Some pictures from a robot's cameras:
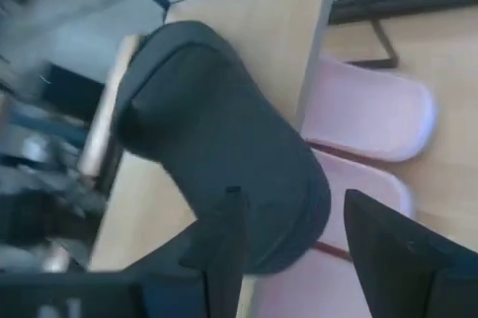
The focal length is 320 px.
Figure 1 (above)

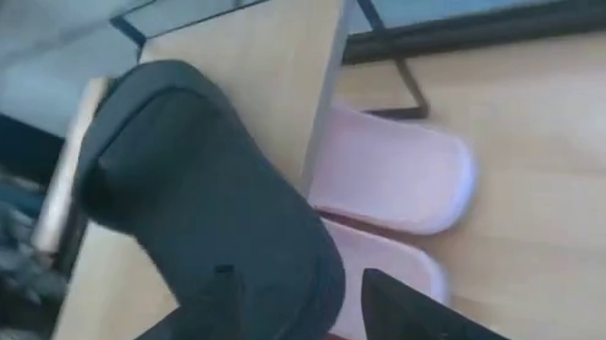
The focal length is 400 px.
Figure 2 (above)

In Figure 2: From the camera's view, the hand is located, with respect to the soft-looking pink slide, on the left.
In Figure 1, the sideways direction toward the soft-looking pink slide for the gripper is right.
